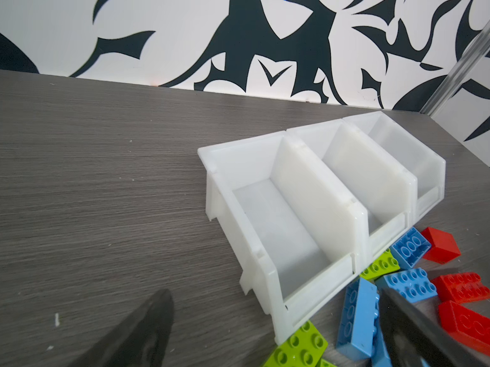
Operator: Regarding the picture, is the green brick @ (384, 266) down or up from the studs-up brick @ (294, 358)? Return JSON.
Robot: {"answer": "up"}
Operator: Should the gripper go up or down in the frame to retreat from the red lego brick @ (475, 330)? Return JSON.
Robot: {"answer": "up"}
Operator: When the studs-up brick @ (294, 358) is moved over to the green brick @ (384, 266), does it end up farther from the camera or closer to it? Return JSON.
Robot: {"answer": "farther"}
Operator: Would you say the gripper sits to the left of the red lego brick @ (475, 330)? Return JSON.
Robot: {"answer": true}
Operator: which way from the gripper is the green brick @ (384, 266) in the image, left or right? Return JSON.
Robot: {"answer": "right"}
